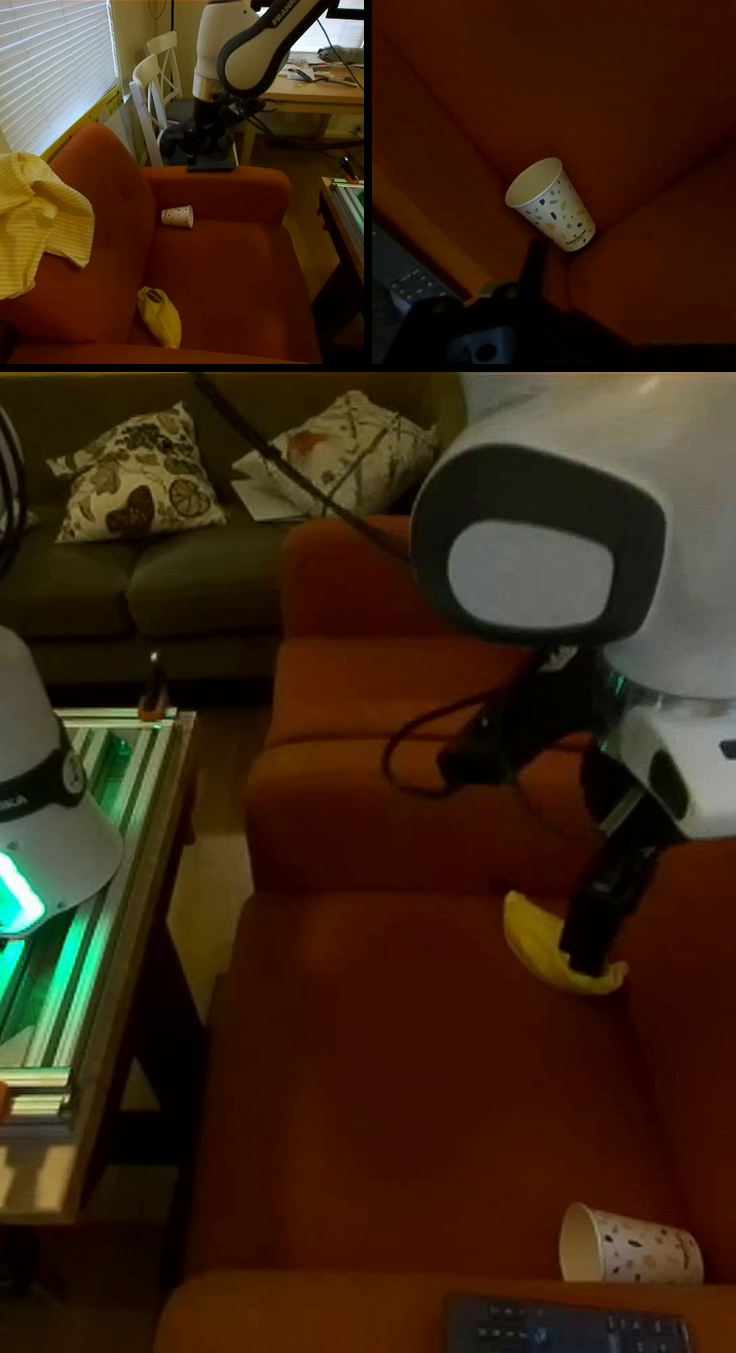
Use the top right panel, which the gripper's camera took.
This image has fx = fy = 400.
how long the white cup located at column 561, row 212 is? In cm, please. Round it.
13 centimeters
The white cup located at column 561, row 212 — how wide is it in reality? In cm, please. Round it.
7 centimeters
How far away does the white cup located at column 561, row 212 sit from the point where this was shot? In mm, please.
515 millimeters
